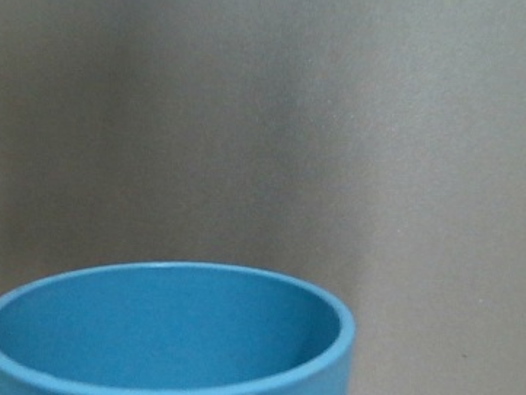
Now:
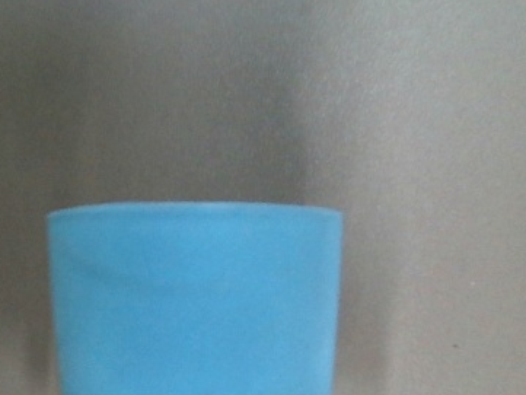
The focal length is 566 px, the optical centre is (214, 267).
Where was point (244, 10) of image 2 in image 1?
[281, 54]
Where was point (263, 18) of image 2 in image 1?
[298, 61]
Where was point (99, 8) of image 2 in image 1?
[155, 50]
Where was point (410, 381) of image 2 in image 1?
[423, 385]
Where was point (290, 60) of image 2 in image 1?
[322, 99]
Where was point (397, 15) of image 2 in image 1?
[417, 60]
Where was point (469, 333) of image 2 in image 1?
[477, 344]
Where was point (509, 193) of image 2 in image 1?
[515, 220]
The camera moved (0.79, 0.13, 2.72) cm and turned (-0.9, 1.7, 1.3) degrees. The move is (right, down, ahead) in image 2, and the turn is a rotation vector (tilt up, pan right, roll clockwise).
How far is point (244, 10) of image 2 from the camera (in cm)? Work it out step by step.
In image 1: (281, 54)
Lens distortion: small
With the camera's turn undone = (281, 54) rotated by (0.9, -1.7, -1.3) degrees = (259, 43)
Shift in y = 43 - 10 = 33 px
Pixels from centre = 43 - 267 = -224 px
Depth = (focal length * move down - pixels from centre * move ahead) / shift = (566 * 0.13 - (-224) * 2.72) / 33 = (73.58 - (-609.28)) / 33 = 682.86 / 33 = 20.7 cm
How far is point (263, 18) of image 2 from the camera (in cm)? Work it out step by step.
In image 1: (298, 61)
Lens distortion: small
With the camera's turn undone = (298, 61) rotated by (0.9, -1.7, -1.3) degrees = (277, 50)
Shift in y = 50 - 18 = 32 px
Pixels from centre = 50 - 267 = -217 px
Depth = (focal length * move down - pixels from centre * move ahead) / shift = (566 * 0.13 - (-217) * 2.72) / 32 = (73.58 - (-590.24)) / 32 = 663.82 / 32 = 20.7 cm
